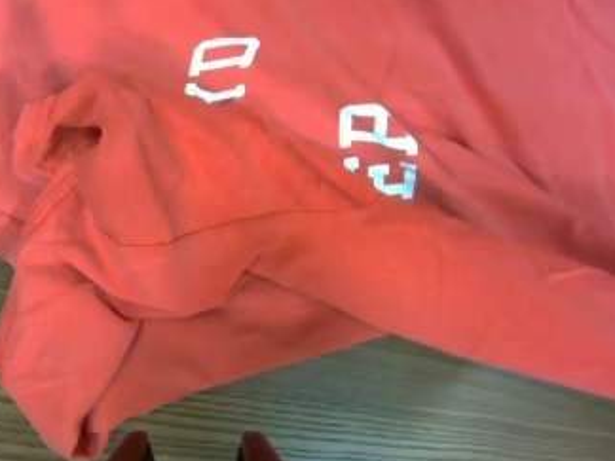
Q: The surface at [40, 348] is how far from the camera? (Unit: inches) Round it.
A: 11 in
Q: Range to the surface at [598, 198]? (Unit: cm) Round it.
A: 53 cm
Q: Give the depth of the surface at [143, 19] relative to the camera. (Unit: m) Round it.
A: 0.33 m
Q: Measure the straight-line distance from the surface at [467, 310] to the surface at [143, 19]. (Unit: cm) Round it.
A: 25 cm
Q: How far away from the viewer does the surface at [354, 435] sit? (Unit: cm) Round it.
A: 43 cm
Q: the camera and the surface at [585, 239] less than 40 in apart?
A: yes
